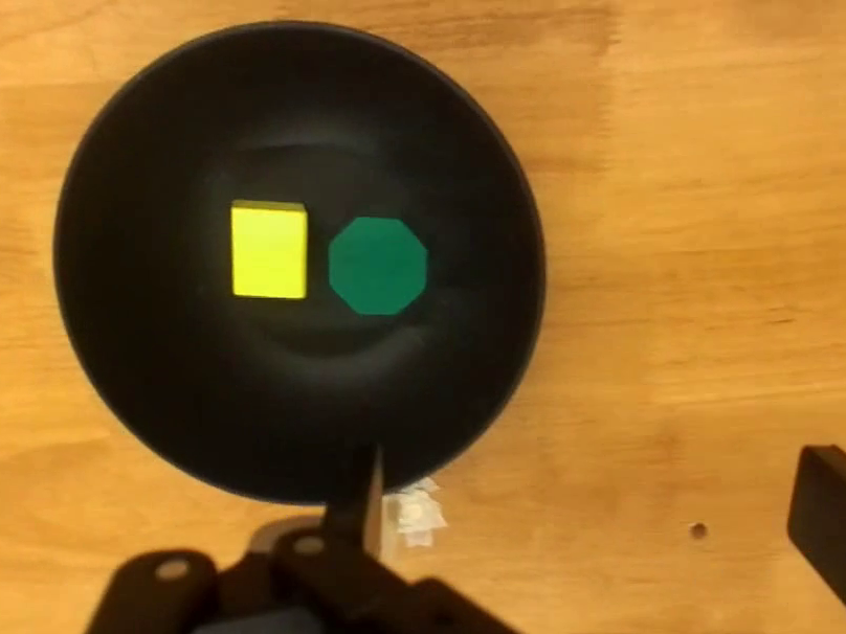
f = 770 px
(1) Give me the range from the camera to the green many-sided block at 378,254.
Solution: Somewhere near 32.4 centimeters.
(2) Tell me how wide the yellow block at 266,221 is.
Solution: Just about 3.0 centimeters.
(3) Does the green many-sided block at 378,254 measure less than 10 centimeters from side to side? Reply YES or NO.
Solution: YES
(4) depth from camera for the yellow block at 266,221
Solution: It's roughly 31.1 centimeters from the lens.
